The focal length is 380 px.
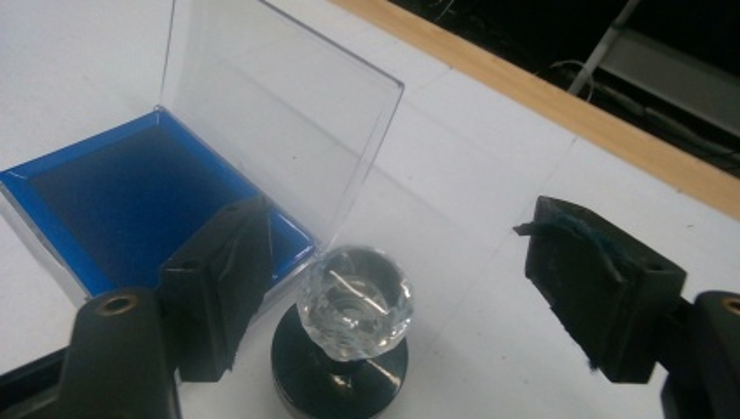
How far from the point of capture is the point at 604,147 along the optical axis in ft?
1.08

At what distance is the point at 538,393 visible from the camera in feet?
0.56

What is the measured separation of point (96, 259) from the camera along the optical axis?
0.526ft

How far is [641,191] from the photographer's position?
0.27m

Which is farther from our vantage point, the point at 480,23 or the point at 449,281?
the point at 480,23

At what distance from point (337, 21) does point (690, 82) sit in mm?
1467

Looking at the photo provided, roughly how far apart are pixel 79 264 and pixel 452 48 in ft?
1.23

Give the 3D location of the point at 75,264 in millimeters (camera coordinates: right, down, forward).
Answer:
(-123, 23, 158)

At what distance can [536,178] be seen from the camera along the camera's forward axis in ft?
0.86

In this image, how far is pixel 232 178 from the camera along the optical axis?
7.84 inches

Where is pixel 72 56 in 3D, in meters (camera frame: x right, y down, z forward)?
(-0.208, -0.107, 0.264)

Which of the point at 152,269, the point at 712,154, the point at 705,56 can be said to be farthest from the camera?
the point at 712,154

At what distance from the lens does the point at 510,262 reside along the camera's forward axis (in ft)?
0.70

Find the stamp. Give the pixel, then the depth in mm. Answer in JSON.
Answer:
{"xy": [351, 336], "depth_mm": 101}

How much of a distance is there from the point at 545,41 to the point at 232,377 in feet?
5.87

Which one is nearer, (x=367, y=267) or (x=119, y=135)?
(x=367, y=267)

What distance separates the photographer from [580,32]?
1.43 m

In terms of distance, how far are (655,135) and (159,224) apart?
5.798 feet
